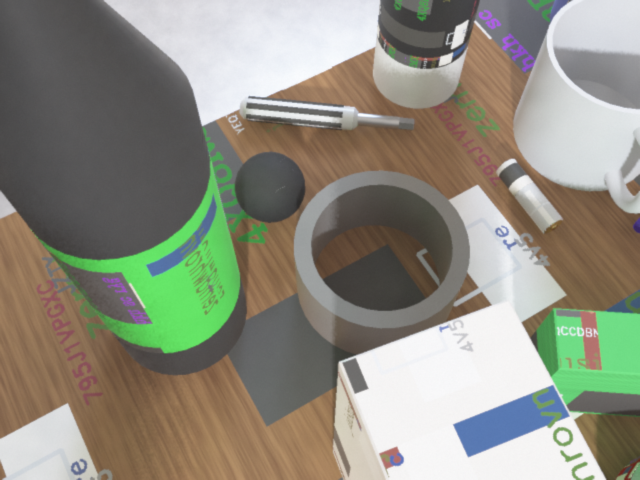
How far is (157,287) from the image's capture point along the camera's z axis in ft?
0.954

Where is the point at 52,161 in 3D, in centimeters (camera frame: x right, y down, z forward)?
(-8.2, -2.4, 21.7)

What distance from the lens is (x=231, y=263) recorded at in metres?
0.344

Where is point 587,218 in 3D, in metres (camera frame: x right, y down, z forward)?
(0.167, -0.013, 0.440)

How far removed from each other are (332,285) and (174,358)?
4.09 inches

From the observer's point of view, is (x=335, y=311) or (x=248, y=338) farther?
(x=248, y=338)

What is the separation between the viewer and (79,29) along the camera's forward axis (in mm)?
198

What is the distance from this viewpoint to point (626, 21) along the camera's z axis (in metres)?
0.433

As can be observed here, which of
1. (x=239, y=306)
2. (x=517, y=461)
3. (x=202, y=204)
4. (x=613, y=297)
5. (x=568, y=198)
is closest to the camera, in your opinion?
(x=517, y=461)

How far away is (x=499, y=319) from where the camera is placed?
24.0 centimetres

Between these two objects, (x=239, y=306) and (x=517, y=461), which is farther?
(x=239, y=306)

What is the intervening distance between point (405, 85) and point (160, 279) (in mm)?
243

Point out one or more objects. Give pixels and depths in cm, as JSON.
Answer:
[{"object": "screwdriver", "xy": [315, 114], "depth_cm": 45.9}]

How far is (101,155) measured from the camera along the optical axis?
0.219 metres

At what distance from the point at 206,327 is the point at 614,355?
0.194m

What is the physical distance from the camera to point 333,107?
1.511 feet

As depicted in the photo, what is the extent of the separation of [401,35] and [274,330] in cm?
19.2

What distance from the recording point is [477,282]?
0.420 m
